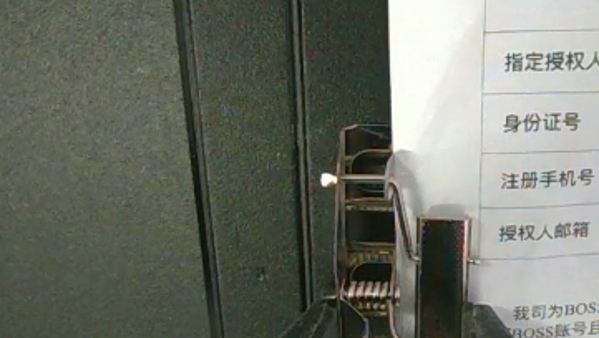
(1) What depth would a depth sensor at the camera report for the surface at (166, 113) (cm)?
Solution: 14.4cm
(2) How much distance separates the camera from the surface at (576, 282) (cm)?
Solution: 14.1cm
(3) In this picture, how far from the camera is the surface at (581, 241) (cm)?
Solution: 13.8cm
(4) Depth reading at the surface at (165, 214) (cm)?
Solution: 15.0cm
